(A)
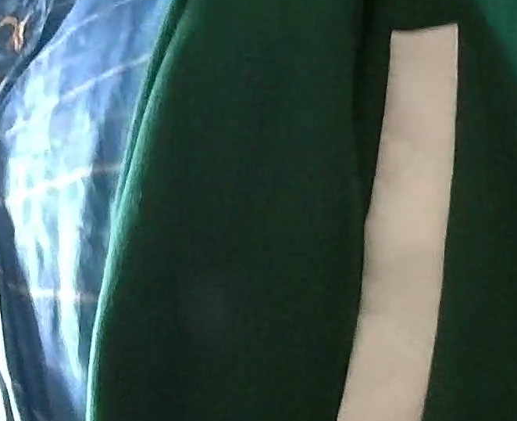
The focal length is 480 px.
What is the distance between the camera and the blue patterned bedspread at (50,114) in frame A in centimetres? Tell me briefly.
It's about 31.5 cm away.
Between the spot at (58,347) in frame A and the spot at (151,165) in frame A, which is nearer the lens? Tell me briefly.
That would be the spot at (151,165) in frame A.
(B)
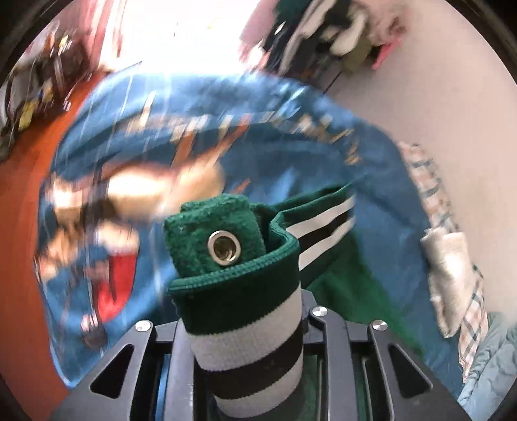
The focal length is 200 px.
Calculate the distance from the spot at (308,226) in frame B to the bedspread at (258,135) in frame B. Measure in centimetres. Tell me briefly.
Approximately 17.6 cm.
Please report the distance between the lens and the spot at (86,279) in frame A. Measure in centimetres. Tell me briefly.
22.1 cm from the camera.
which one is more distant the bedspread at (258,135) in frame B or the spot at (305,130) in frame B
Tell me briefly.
That's the spot at (305,130) in frame B.
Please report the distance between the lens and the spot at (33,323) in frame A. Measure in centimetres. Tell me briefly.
24.7 cm, roughly.
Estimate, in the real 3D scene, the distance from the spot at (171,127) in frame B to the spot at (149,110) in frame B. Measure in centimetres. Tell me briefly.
My estimate is 4.9 cm.
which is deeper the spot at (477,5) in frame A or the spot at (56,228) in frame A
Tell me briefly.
The spot at (56,228) in frame A is more distant.
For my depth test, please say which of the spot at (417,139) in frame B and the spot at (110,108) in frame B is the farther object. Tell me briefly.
The spot at (417,139) in frame B.
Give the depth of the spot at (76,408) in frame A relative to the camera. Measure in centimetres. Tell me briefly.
It's roughly 20.2 cm from the lens.
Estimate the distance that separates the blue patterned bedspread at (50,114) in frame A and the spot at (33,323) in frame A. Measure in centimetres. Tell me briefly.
Around 14.7 cm.
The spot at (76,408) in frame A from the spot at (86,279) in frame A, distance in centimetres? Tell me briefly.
It's about 6.1 cm.
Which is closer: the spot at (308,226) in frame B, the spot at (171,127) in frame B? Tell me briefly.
Should be the spot at (308,226) in frame B.
